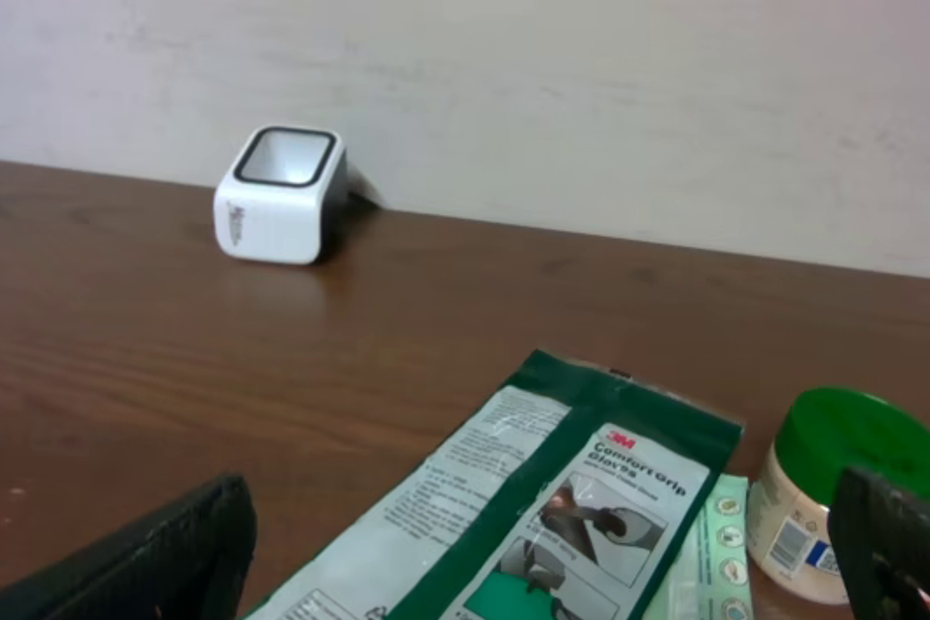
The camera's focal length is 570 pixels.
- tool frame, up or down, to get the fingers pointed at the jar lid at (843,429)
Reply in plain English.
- To aim directly at the jar lid at (843,429), the end effector must shift, in its own frame, down.
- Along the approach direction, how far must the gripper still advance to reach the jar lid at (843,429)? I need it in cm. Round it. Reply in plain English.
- The approach-axis offset between the TCP and the jar lid at (843,429) is 14 cm.
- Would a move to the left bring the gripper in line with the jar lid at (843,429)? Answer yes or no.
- no
